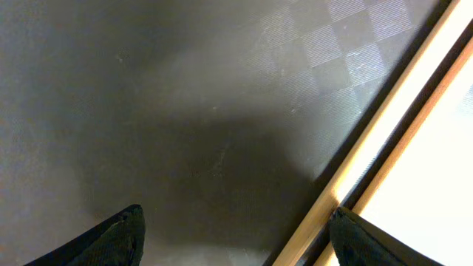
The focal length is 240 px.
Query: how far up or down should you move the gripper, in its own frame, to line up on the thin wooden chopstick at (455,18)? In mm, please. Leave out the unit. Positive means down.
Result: -71
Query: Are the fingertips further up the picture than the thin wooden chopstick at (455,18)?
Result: no
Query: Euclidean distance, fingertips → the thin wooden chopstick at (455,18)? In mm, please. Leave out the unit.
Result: 106
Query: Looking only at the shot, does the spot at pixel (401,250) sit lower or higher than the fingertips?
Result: lower
